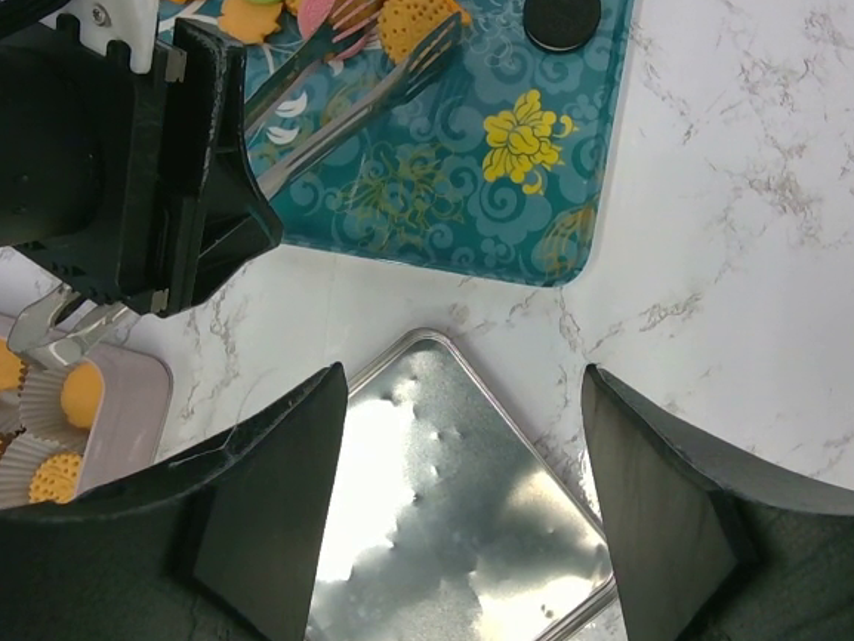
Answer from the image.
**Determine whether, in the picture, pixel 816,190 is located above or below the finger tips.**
above

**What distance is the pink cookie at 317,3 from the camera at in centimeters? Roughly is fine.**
about 35 centimetres

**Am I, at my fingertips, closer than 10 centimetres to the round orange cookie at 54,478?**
no

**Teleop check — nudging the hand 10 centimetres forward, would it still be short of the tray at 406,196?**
yes

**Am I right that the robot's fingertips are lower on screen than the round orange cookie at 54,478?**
no

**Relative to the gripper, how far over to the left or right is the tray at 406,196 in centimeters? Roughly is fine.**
3 centimetres to the left

